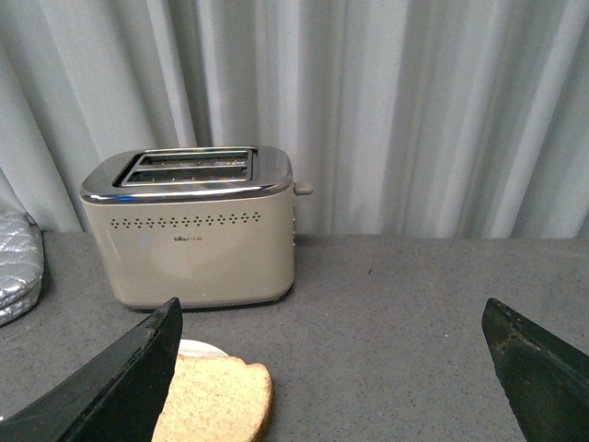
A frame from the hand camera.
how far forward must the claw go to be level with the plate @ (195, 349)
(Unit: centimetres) Approximately 22 centimeters.
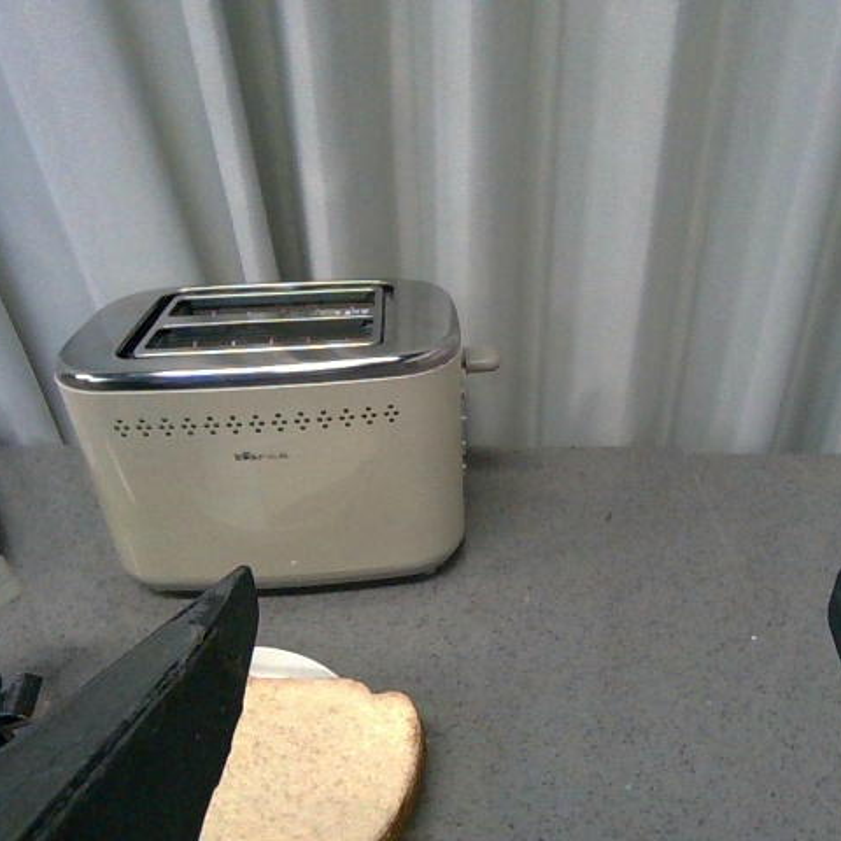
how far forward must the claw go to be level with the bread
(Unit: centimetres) Approximately 15 centimeters.
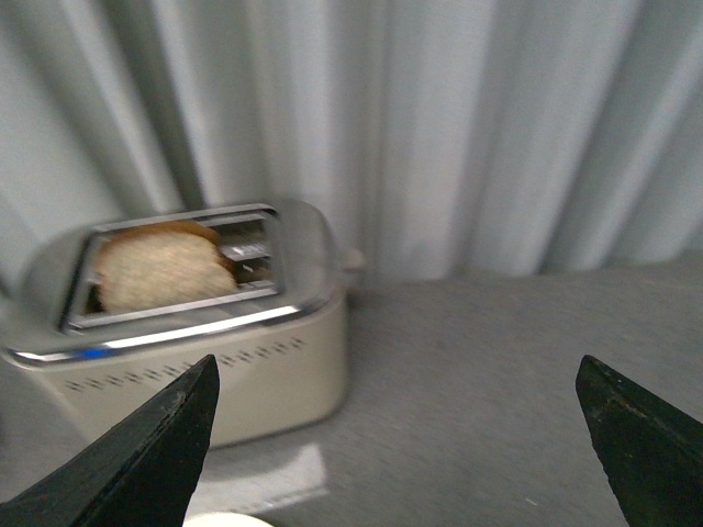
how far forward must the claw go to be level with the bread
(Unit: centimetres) Approximately 21 centimeters.
